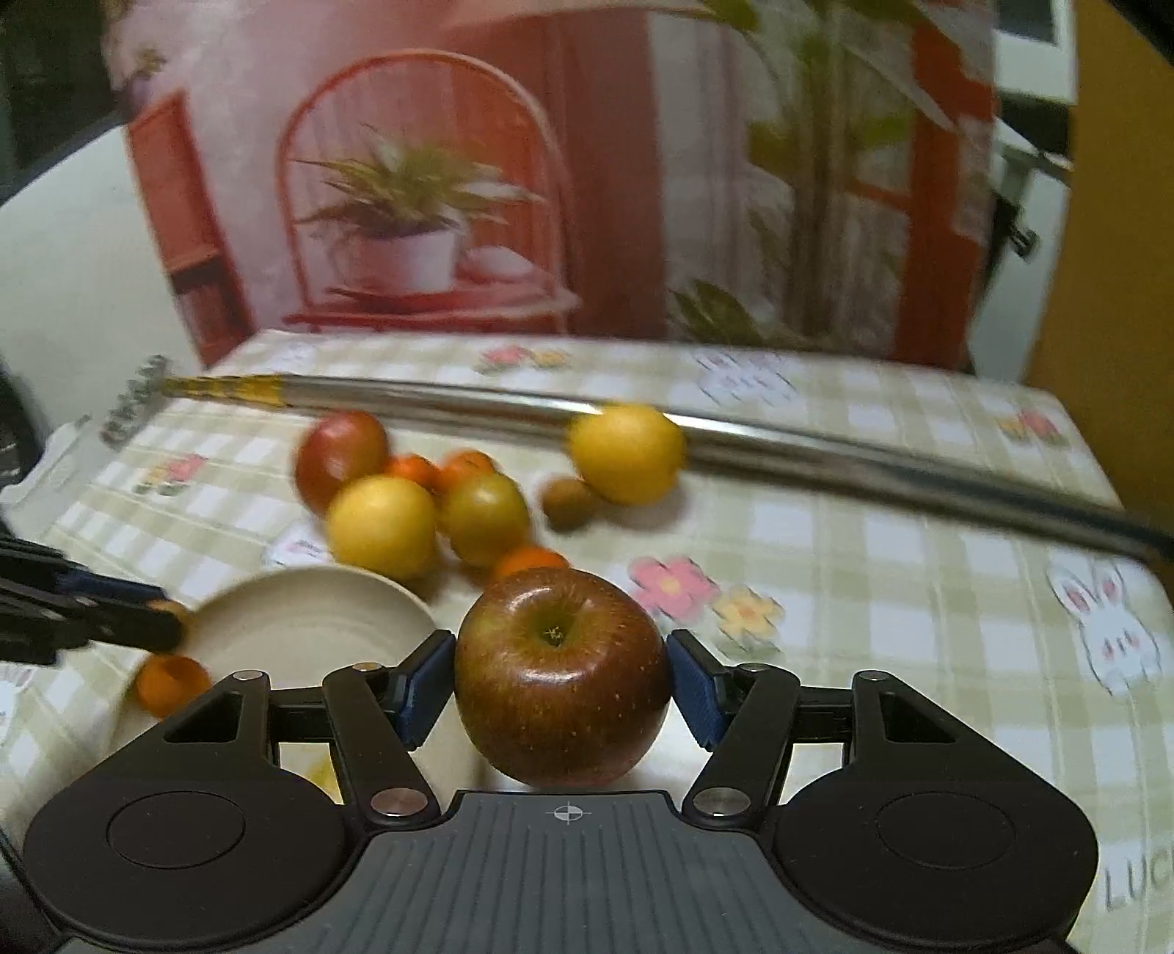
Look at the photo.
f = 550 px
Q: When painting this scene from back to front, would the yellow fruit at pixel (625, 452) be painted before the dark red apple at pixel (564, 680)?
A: Yes
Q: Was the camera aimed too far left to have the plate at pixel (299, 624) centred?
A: No
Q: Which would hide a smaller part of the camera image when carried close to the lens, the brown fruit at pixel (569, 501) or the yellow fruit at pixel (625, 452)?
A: The brown fruit
